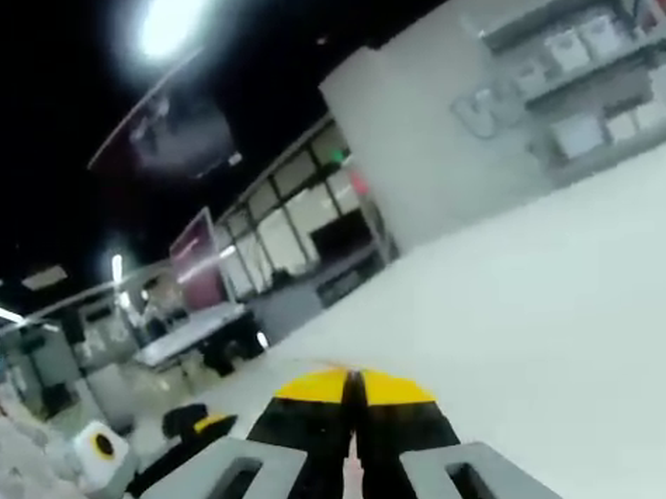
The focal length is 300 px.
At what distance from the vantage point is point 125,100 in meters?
1.954

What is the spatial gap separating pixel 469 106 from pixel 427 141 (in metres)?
0.540

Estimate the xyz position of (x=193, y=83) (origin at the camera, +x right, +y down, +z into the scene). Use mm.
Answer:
(-357, -408, 603)

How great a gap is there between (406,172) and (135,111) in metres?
2.481

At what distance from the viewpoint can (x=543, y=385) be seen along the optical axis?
18.5cm

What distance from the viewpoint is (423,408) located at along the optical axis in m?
0.078

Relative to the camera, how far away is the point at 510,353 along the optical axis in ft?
0.845

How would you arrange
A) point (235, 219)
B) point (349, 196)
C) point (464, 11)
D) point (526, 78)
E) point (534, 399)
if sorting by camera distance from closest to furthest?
point (534, 399) < point (526, 78) < point (464, 11) < point (349, 196) < point (235, 219)

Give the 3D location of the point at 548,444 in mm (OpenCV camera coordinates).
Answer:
(141, 135, 127)

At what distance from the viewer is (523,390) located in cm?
19.6

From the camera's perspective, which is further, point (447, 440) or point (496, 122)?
point (496, 122)

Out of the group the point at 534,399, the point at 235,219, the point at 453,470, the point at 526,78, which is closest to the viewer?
the point at 453,470

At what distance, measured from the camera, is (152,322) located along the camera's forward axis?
3.870m

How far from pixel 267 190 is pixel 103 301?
132.05 inches

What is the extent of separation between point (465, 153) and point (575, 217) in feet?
7.196

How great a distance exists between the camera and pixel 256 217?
506.3 centimetres

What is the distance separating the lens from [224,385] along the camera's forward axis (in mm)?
579

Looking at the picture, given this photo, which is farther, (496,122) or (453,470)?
(496,122)

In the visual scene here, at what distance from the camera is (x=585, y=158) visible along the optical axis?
5.003 ft

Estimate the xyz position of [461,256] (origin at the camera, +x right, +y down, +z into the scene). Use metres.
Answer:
(0.344, 0.022, 0.749)

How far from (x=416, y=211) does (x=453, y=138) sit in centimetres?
79.2

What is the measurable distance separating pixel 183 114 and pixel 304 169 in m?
3.699

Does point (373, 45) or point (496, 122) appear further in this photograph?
point (373, 45)
